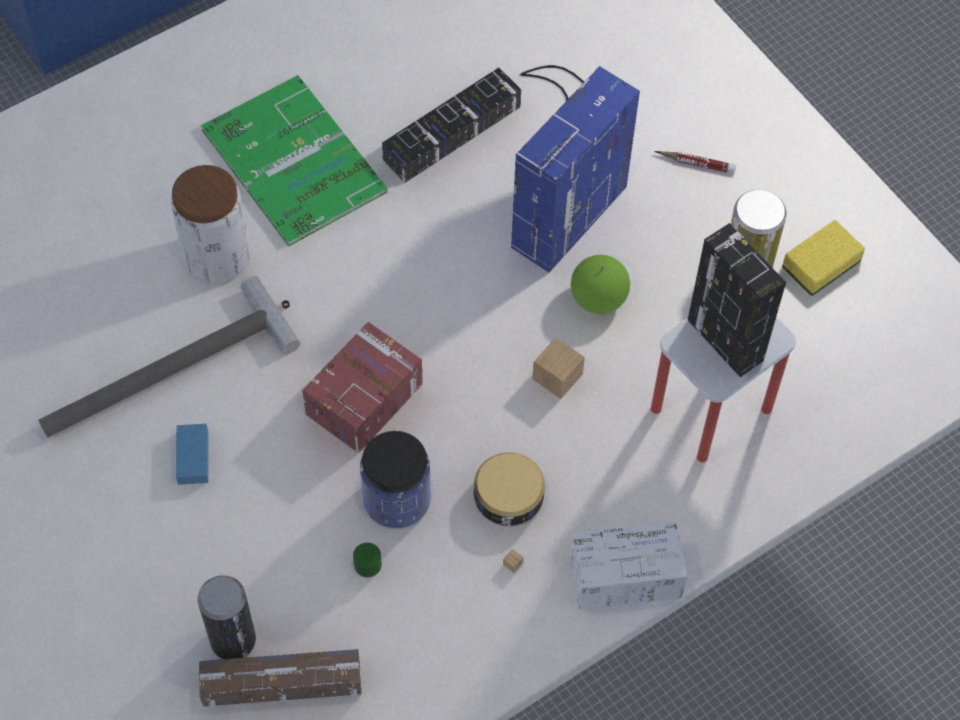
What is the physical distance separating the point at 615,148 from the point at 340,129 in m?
0.394

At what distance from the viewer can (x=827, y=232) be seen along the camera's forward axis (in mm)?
2470

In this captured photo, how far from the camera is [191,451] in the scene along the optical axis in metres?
2.315

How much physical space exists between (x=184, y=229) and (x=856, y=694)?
1.323 m

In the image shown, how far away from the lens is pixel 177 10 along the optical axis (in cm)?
362.9

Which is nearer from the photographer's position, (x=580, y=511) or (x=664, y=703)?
(x=580, y=511)

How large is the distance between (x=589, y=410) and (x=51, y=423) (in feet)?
2.159

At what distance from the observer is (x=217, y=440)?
234.6cm

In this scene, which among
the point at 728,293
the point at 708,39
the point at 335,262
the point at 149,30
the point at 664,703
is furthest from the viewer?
the point at 149,30

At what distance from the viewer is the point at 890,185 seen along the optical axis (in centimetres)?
345.2

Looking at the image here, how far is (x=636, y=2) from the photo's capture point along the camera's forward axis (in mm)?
2693

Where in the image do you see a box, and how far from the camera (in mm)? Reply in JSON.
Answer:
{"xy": [363, 387], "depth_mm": 2311}

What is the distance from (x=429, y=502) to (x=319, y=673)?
0.256m

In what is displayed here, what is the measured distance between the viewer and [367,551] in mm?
2246

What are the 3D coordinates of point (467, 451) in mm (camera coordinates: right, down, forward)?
(-15, 112, 2342)

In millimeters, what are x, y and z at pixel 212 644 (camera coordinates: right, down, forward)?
(-304, 324, 2178)

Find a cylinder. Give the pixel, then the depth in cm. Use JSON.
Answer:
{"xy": [367, 559], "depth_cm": 224.1}

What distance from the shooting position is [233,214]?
234.9 centimetres
